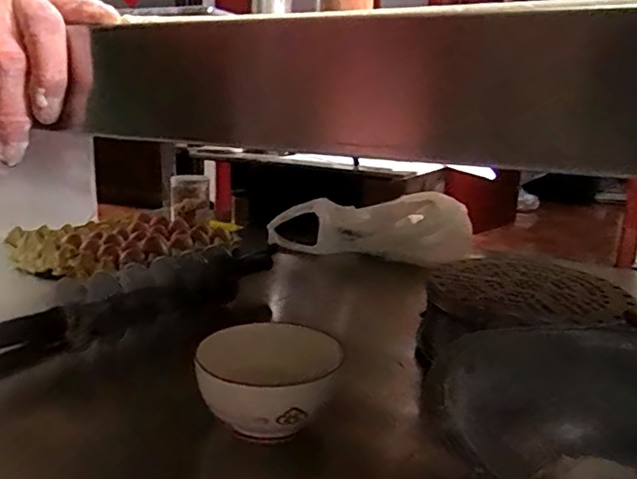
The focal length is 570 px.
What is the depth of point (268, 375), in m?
0.494
